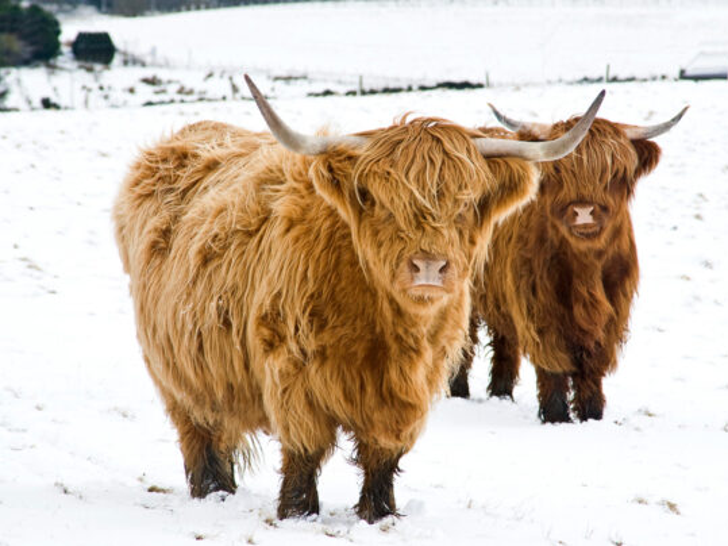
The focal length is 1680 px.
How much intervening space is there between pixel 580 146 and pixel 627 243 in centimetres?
77

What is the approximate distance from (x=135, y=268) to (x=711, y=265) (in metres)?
11.9

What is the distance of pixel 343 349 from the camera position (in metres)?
6.12

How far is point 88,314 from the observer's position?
14.3 meters

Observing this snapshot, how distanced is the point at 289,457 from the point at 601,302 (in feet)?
13.5

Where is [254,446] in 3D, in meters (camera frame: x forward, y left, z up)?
(7.46, 0.49, -0.77)

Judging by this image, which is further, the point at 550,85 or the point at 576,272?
the point at 550,85

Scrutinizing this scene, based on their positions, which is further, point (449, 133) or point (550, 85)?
point (550, 85)

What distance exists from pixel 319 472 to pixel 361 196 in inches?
48.4

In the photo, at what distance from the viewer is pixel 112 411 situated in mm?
9990

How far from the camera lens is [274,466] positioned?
9171 mm

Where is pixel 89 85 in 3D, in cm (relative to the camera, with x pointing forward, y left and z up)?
(6014, 982, 670)

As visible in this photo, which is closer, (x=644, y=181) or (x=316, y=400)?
(x=316, y=400)

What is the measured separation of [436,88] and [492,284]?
30.0m

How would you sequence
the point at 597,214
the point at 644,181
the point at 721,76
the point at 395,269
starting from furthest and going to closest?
the point at 721,76 → the point at 644,181 → the point at 597,214 → the point at 395,269

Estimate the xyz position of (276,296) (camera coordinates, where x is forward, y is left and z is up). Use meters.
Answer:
(6.29, 0.33, -0.09)

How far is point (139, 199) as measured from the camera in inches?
326

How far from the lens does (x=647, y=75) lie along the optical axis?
63.6 meters

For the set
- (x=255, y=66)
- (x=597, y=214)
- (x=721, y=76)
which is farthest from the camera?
(x=255, y=66)

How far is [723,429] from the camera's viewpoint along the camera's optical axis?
395 inches

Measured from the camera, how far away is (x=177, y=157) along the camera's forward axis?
8.42 meters

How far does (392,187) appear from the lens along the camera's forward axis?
232 inches

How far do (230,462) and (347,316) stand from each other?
1.76 meters
